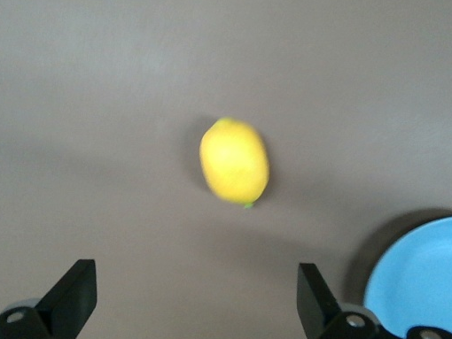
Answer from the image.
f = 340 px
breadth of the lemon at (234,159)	7 centimetres
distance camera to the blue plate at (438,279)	37 centimetres
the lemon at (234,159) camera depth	32 centimetres
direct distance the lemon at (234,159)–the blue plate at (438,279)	26 centimetres
